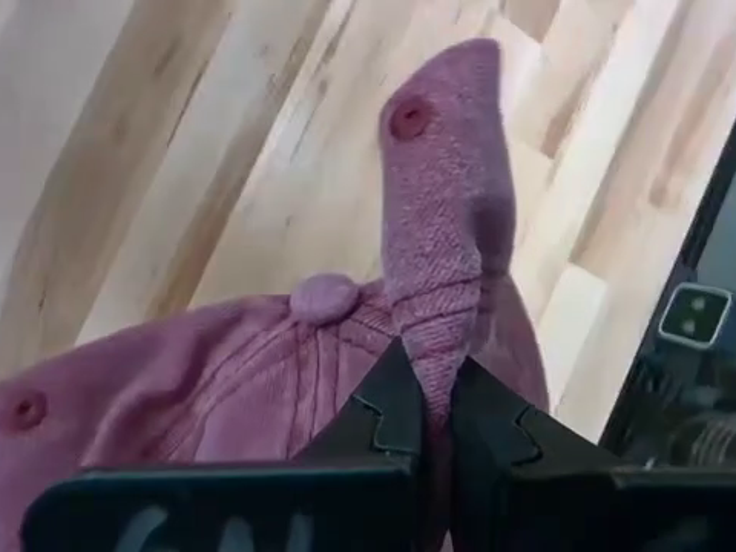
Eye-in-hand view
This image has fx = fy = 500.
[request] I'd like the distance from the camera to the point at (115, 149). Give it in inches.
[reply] 10.4 in
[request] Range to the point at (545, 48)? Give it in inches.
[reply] 13.1 in
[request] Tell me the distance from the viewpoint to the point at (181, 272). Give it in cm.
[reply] 28.0 cm
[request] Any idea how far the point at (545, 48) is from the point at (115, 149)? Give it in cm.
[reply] 27.5 cm
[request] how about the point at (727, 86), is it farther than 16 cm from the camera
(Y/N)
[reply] Y
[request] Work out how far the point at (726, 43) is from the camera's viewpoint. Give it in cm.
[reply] 37.7 cm
